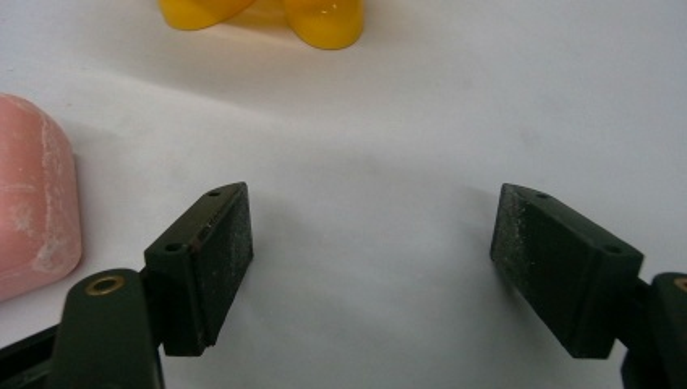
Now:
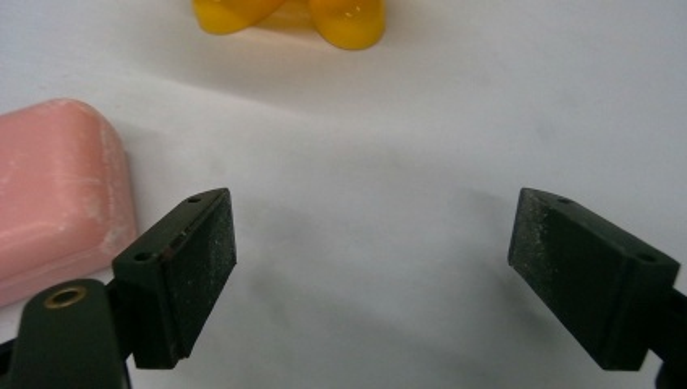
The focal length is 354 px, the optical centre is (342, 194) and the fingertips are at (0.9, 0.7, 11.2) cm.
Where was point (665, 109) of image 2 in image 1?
[650, 116]
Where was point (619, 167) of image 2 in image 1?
[606, 175]
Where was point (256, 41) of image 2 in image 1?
[226, 38]
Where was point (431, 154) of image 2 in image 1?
[412, 159]
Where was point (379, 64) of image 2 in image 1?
[357, 64]
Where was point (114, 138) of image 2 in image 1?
[59, 139]
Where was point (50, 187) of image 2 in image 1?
out of view
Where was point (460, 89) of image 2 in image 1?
[442, 93]
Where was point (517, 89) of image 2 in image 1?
[500, 94]
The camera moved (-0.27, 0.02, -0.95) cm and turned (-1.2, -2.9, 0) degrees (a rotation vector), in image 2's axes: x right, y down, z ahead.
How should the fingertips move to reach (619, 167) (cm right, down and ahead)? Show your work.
Match in image 1: (606, 175)
Lens distortion: small
With the camera's turn undone = (606, 175) rotated by (1.2, 2.9, 0) degrees = (635, 167)
Disparity in x = 635 - 619 = 16 px
Pixels from centre = 635 - 342 = 293 px
Depth = (focal length * move right - pixels from centre * move ahead) / disparity = (354 * (-0.27) - 293 * (-0.95)) / 16 = (-95.58 - (-278.35)) / 16 = 182.77 / 16 = 11.4 cm
Right of the camera = (x - centre x) * depth / focal length = (619 - 342) * 11.4 / 354 = 8.9 cm
Down from the camera = (y - centre y) * depth / focal length = (167 - 194) * 11.4 / 354 = -0.9 cm
Offset = (right, down, depth) - fingertips = (8.9, -0.9, 11.4) - (0.9, 0.7, 11.2) = (8.0, -1.6, 0.2) cm
Would closing now pinch that exact spot? no
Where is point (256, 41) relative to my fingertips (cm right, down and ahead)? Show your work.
Match in image 1: (226, 38)
Lens distortion: small, but the point shifts too little to triangulate reliably
Depth ≈ 15.6 cm
Right of the camera = (x - centre x) * depth / focal length = (256 - 342) * 15.6 / 354 = -3.8 cm
Down from the camera = (y - centre y) * depth / focal length = (41 - 194) * 15.6 / 354 = -6.7 cm
Offset = (right, down, depth) - fingertips = (-3.8, -6.7, 15.6) - (0.9, 0.7, 11.2) = (-4.7, -7.4, 4.4) cm
Would closing now pinch that exact spot? no
